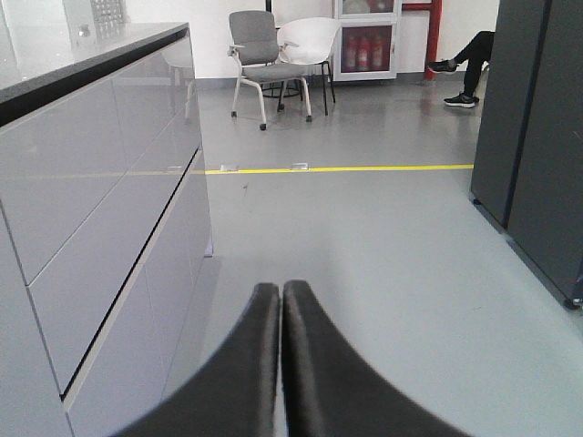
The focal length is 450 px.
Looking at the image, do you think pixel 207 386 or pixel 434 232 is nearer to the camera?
pixel 207 386

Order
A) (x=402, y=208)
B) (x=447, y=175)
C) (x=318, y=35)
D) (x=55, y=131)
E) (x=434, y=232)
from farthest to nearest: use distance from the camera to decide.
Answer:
(x=318, y=35) → (x=447, y=175) → (x=402, y=208) → (x=434, y=232) → (x=55, y=131)

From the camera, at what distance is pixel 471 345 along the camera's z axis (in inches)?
52.11

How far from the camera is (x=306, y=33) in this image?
371.1cm

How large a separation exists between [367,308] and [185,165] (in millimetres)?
751

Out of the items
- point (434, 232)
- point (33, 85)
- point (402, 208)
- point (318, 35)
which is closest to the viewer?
point (33, 85)

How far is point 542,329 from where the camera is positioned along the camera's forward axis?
4.508ft

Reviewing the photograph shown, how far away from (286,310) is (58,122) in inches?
24.25

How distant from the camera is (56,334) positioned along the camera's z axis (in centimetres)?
60.0

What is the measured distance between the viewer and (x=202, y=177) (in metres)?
1.613

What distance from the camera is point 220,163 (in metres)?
2.789

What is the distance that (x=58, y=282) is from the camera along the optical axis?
1.994 ft

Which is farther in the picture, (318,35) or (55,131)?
(318,35)

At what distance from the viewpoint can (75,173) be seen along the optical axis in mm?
663

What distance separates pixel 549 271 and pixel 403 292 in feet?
1.647

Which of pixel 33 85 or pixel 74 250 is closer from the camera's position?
pixel 33 85

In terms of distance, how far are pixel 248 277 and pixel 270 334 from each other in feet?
5.255

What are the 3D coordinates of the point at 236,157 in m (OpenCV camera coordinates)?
(-0.274, -0.279, 2.885)

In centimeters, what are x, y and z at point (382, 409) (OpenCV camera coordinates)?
(1.5, 3.0, 6.4)

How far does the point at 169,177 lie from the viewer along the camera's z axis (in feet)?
3.802

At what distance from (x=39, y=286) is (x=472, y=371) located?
1.126 m

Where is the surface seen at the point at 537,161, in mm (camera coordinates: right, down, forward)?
(916, -138, 1595)

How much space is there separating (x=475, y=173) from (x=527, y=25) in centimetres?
71.5
